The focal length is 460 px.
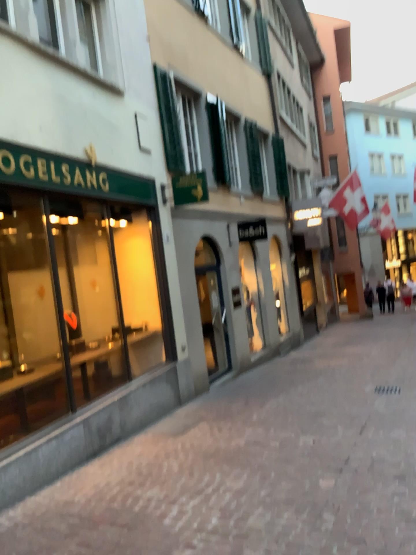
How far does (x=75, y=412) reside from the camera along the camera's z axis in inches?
187

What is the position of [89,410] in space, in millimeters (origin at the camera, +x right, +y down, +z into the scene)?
(-1213, 1418, 4754)

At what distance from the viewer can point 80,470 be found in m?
4.34

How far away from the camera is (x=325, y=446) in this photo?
4.33m

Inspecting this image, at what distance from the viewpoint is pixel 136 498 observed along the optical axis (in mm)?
3588

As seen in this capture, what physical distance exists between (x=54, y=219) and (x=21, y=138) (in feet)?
2.77

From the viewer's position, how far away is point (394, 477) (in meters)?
3.56

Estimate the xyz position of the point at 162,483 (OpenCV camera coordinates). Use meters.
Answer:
(-0.37, 1.75, 3.83)

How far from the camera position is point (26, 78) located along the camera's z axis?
4262mm

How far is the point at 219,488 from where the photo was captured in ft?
11.9

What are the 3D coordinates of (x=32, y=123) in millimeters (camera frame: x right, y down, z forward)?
(-1613, -1365, 4281)

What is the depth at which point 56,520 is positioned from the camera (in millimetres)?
3350

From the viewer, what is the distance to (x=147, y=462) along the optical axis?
4.37 meters

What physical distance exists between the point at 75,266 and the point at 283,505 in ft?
10.1
